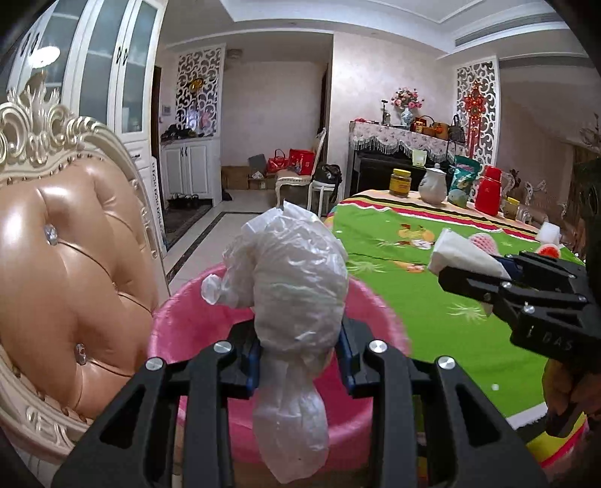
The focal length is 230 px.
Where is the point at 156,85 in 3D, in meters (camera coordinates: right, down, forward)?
(-1.898, -2.150, 2.059)

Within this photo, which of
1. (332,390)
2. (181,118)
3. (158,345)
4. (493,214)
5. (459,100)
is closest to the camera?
(158,345)

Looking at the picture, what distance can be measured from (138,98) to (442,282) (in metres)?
1.862

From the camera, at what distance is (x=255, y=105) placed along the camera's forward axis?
11.011ft

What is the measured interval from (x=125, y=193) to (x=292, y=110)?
3.740 m

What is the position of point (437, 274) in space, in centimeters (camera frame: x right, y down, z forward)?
(9.5, 1.9, 13.9)

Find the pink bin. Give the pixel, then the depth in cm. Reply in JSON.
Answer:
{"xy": [180, 323], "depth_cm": 21.7}

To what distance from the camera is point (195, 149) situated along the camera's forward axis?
2664mm

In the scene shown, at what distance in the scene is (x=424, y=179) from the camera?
0.839m

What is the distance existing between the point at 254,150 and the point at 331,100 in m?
1.781

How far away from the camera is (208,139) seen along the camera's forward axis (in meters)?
2.651

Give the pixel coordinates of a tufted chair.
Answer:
(68, 270)

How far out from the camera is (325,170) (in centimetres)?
255.6

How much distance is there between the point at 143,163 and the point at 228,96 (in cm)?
281.6

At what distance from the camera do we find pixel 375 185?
2.305m

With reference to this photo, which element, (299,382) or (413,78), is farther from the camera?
(413,78)

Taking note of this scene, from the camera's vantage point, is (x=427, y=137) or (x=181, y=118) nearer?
(x=427, y=137)

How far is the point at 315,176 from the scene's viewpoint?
2.660 metres

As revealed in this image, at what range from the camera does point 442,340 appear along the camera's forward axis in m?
0.224

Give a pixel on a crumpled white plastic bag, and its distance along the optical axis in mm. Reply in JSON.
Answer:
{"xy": [297, 285], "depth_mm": 81}
